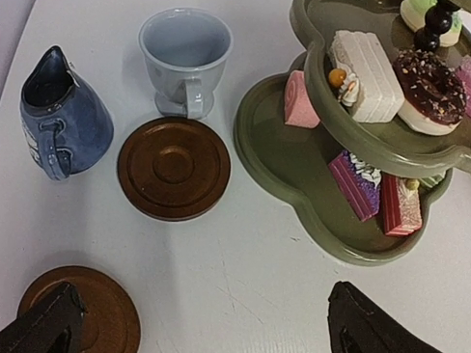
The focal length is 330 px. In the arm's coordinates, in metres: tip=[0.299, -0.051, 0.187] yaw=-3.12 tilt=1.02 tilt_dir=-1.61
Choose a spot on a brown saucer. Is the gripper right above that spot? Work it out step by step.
Brown saucer: at (173, 161)
Where the gripper would land: (185, 316)
Error right in the picture: about -0.017 m
Error up in the picture: about 0.145 m
Picture right, in the arm's axes = (cos(yaw), sin(yaw)) = (cos(-3.12), sin(-3.12)) = (-1.000, -0.022)
Picture up, in the arm's axes = (-sin(yaw), cos(yaw)) = (0.022, -1.000)
Move = error right * picture right + error up * picture up = -0.017 * (-1.000, -0.022) + 0.145 * (0.022, -1.000) = (0.020, -0.145) m
Target = tip + move = (0.299, -0.051) + (0.020, -0.145) = (0.319, -0.196) m
Length of the move = sqrt(0.020^2 + (-0.145)^2) = 0.146 m
Lined up (within 0.02 m)? 0.146 >= 0.02, so no
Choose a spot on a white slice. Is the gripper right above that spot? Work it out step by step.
White slice: at (357, 52)
Where the gripper would land: (185, 316)
Error right in the picture: about 0.106 m
Error up in the picture: about 0.154 m
Picture right, in the arm's axes = (cos(yaw), sin(yaw)) = (cos(-3.12), sin(-3.12)) = (-1.000, -0.022)
Picture up, in the arm's axes = (-sin(yaw), cos(yaw)) = (0.022, -1.000)
Move = error right * picture right + error up * picture up = 0.106 * (-1.000, -0.022) + 0.154 * (0.022, -1.000) = (-0.103, -0.156) m
Target = tip + move = (0.299, -0.051) + (-0.103, -0.156) = (0.196, -0.207) m
Length of the move = sqrt((-0.103)^2 + (-0.156)^2) = 0.187 m
Lined up (within 0.02 m)? 0.187 >= 0.02, so no
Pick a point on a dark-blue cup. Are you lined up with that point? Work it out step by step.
Dark-blue cup: at (68, 127)
Where the gripper would land: (185, 316)
Error right in the picture: about -0.110 m
Error up in the picture: about 0.143 m
Picture right, in the arm's axes = (cos(yaw), sin(yaw)) = (cos(-3.12), sin(-3.12)) = (-1.000, -0.022)
Picture up, in the arm's axes = (-sin(yaw), cos(yaw)) = (0.022, -1.000)
Move = error right * picture right + error up * picture up = -0.110 * (-1.000, -0.022) + 0.143 * (0.022, -1.000) = (0.113, -0.141) m
Target = tip + move = (0.299, -0.051) + (0.113, -0.141) = (0.412, -0.192) m
Length of the move = sqrt(0.113^2 + (-0.141)^2) = 0.181 m
Lined up (within 0.02 m)? 0.181 >= 0.02, so no
